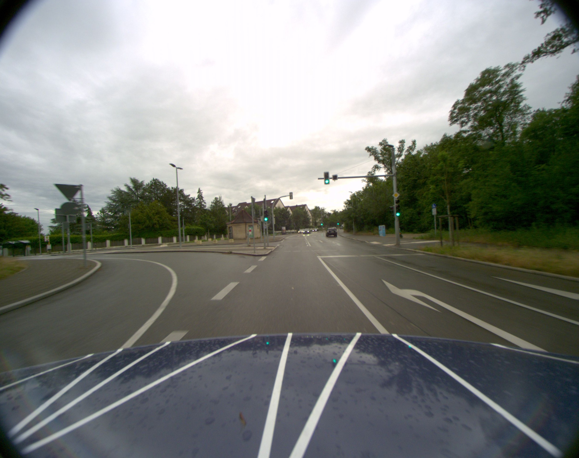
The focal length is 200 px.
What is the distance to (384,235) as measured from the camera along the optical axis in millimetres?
26415

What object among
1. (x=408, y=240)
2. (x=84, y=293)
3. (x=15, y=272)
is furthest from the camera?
(x=408, y=240)

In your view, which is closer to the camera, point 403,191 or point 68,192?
point 68,192

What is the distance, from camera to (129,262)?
12.1 metres

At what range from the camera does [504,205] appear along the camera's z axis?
1267 centimetres

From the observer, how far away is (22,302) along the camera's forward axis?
487 cm

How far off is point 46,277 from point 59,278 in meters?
0.87

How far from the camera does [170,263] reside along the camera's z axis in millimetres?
11060

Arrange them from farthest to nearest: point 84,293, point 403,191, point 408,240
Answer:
point 403,191, point 408,240, point 84,293

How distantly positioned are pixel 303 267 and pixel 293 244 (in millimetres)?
13117

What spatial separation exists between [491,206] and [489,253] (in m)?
7.06

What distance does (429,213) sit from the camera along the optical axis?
2715 centimetres

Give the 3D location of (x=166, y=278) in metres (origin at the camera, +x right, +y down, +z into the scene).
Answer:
(-4.65, 1.76, 7.65)

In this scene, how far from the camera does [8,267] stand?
365 inches

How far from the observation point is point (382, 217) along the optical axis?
111 feet

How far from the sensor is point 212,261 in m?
11.5

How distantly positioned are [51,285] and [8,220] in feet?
180

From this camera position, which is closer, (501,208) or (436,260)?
(436,260)

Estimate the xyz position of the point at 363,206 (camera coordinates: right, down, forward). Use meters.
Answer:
(12.71, -4.22, 35.30)

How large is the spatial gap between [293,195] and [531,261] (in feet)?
85.4

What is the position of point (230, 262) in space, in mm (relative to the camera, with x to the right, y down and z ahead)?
(-3200, 1684, 10868)

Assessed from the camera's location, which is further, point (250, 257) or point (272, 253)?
point (272, 253)

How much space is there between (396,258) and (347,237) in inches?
829
